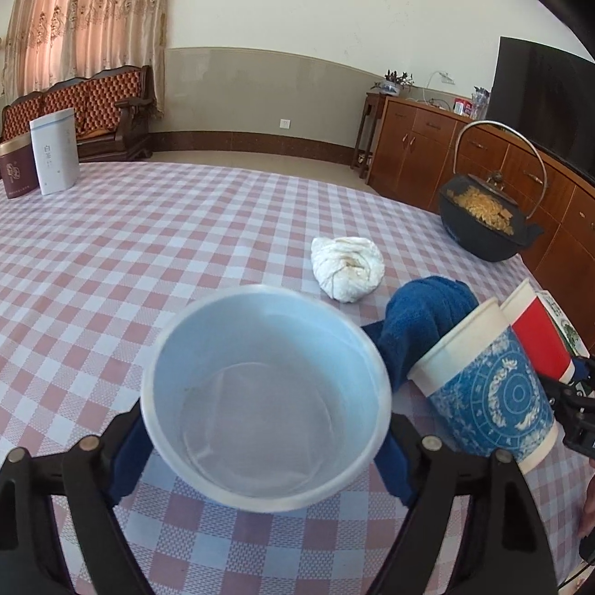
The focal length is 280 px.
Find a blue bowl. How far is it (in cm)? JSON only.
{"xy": [266, 403], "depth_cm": 12.3}
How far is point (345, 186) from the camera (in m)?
1.811
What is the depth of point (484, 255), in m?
0.272
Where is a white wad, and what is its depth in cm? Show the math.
Position in the image: (346, 268)
Edge pixels: (347, 236), (347, 303)
Apparent size = 303 - 236 = 67 px
Actual size ≈ 4.7 cm
Distance = focal length · actual size / apparent size = 280 · 4.7 / 67 = 19.6 cm
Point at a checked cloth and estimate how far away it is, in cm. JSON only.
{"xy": [83, 284], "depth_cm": 18.0}
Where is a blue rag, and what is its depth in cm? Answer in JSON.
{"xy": [422, 320], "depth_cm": 12.1}
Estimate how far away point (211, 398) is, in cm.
12.0
